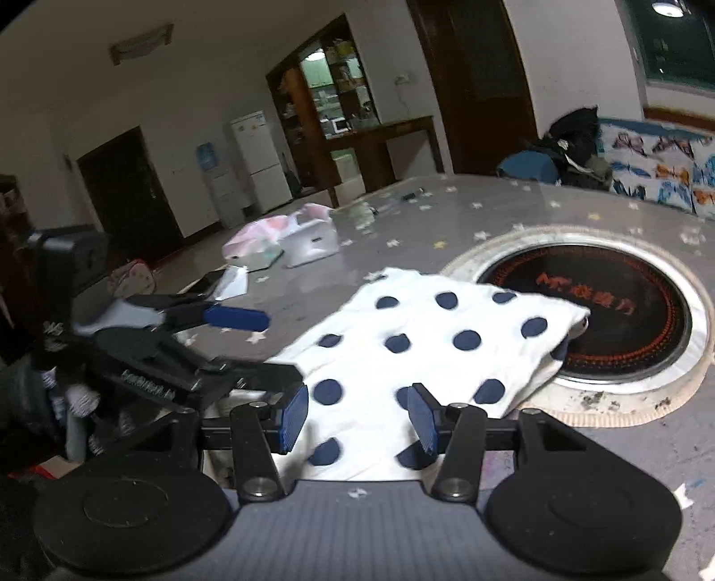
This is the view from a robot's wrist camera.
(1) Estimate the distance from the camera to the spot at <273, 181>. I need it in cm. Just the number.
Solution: 422.1
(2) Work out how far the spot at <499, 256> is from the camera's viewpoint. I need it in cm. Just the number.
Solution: 37.6
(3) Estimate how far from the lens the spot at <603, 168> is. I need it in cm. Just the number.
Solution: 116.9
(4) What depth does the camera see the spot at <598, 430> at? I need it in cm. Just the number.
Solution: 15.8
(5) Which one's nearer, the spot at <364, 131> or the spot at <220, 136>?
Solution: spot at <364, 131>
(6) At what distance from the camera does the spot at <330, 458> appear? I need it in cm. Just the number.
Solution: 17.2
